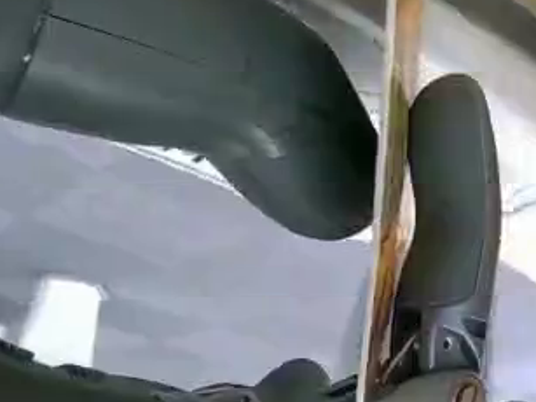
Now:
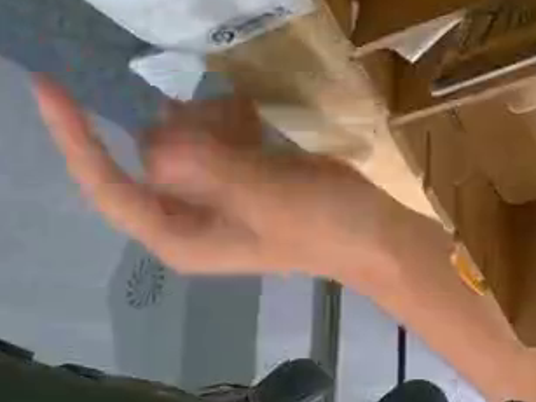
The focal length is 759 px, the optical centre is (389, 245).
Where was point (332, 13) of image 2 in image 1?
out of view
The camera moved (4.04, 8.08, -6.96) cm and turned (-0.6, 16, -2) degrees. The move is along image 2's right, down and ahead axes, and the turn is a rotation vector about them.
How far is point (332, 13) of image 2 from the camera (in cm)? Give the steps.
Match in image 1: out of view, so can't triangulate
Depth ~ 21.1 cm
